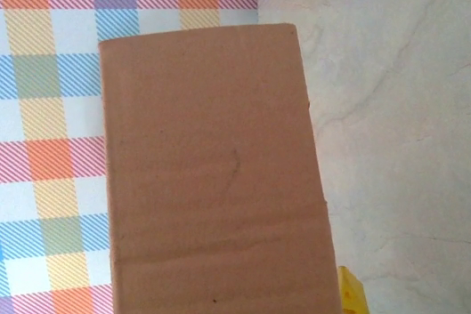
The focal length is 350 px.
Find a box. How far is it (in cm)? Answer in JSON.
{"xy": [215, 222], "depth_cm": 6.6}
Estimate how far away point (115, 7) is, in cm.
73.0
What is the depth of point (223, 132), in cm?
6.8
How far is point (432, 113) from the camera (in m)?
0.267
